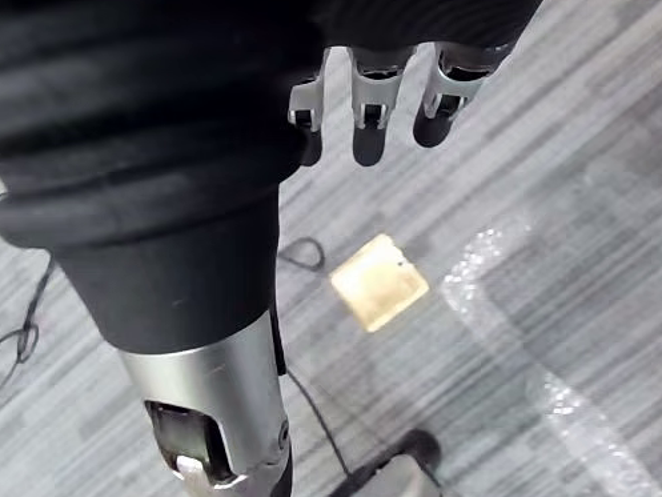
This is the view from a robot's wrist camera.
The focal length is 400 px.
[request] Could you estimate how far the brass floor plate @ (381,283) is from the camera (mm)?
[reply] 615 mm.
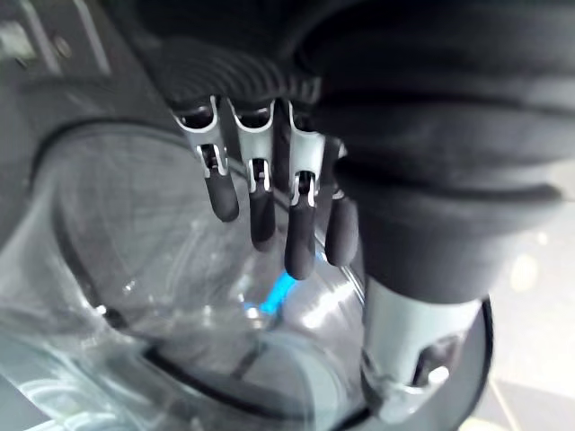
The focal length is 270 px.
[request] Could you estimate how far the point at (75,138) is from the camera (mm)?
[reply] 219 mm.
